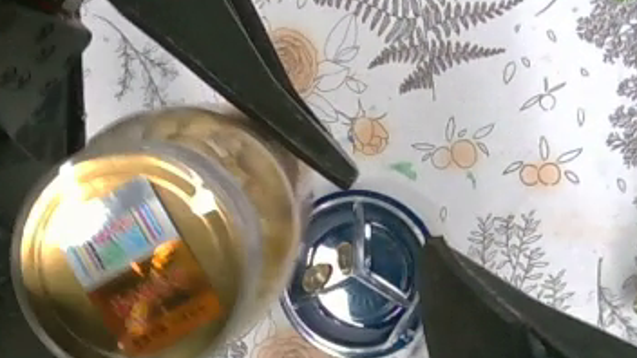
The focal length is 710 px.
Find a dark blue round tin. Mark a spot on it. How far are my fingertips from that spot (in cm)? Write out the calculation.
Where the fingertips would meet: pixel (241, 260), depth ≈ 14.9 cm
Dark blue round tin: pixel (350, 295), depth ≈ 32.2 cm
Ahead = object depth - fingertip depth = 32.2 - 14.9 = 17.3 cm
Right of the fingertips ≈ 4.7 cm
Down from the fingertips ≈ 3.8 cm
Distance = √(ahead² + right² + down²) = √(17.3² + 4.7² + 3.8²) = 18.3 cm
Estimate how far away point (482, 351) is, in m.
0.111
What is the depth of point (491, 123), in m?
0.315
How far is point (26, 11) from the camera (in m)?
0.163
